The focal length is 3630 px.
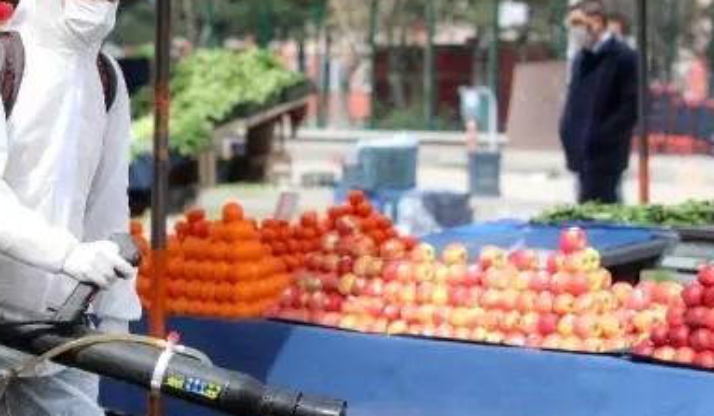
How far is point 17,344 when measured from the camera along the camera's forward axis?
27.3ft

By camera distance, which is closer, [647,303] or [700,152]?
[647,303]

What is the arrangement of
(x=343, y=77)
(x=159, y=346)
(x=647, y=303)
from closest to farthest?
1. (x=159, y=346)
2. (x=647, y=303)
3. (x=343, y=77)

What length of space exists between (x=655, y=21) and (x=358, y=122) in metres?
6.18

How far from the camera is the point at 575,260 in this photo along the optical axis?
1343 centimetres

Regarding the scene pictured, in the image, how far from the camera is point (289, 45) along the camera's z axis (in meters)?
72.5

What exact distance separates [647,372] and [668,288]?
1.36 metres

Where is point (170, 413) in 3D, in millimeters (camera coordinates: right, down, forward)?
(-731, 804, 14245)

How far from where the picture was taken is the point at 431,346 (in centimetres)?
1275

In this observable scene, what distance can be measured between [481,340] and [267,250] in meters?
1.95

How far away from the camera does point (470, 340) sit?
12918 mm

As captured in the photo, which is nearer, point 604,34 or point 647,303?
point 647,303

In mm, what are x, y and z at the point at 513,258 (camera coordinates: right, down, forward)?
(597, 192, 13842)

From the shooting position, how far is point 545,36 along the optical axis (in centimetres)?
6577

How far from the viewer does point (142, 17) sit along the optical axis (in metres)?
78.5

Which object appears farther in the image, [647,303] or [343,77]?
[343,77]

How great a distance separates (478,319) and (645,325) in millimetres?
714

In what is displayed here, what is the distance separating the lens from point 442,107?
65891 millimetres

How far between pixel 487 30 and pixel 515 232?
48.5m

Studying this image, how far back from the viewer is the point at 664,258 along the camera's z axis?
17.3 m

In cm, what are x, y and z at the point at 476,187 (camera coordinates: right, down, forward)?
(139, -24, 4222)

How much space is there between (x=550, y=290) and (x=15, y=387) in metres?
4.18

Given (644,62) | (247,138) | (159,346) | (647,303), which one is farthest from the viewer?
(247,138)
